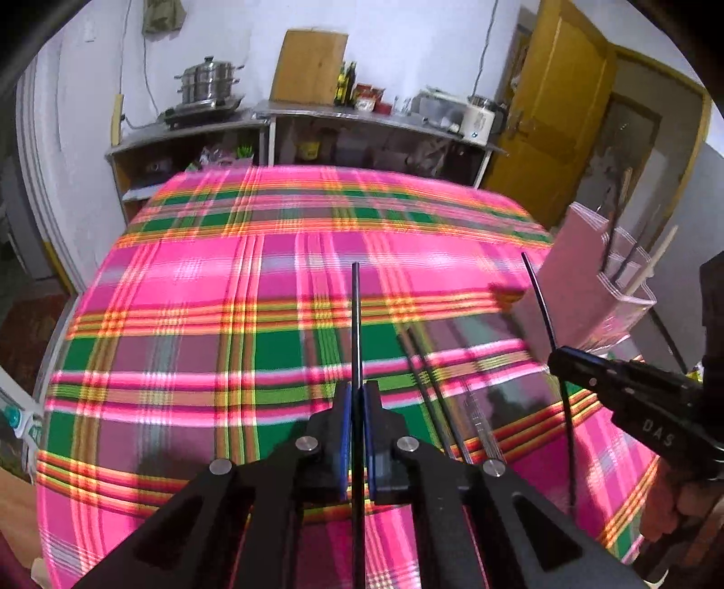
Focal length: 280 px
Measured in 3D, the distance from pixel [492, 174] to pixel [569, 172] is 73.4 cm.
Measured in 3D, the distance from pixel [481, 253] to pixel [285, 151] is 125.3 cm.
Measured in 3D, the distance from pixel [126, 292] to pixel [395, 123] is 116.4 cm.
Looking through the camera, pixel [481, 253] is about 34.5 cm away.
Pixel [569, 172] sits 129.7 cm from the camera.
